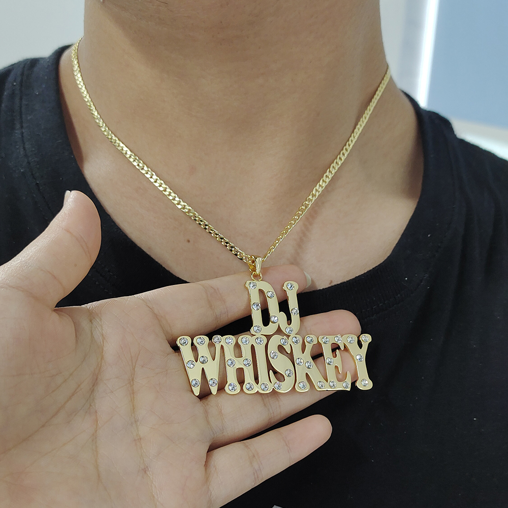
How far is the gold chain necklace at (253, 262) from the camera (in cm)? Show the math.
Endpoints: (77, 43), (366, 389)
True size ≈ 22.8 cm
Size in pixels = √((366 - 77)² + (389 - 43)²) = 451 px
Focal length ≈ 490 px
Distance from the camera = focal length · true size / size in pixels = 490 · 22.8 / 451 = 24.8 cm
